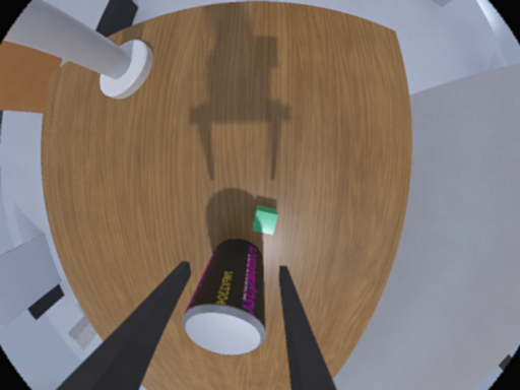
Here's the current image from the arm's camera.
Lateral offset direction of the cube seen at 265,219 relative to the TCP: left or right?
Right
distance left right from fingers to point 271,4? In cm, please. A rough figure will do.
Right by 3 centimetres
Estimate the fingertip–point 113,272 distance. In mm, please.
289 millimetres
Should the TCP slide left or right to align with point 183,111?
Left
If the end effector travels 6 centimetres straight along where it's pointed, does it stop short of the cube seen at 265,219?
Yes
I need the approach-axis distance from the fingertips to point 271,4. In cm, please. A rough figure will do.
10 centimetres
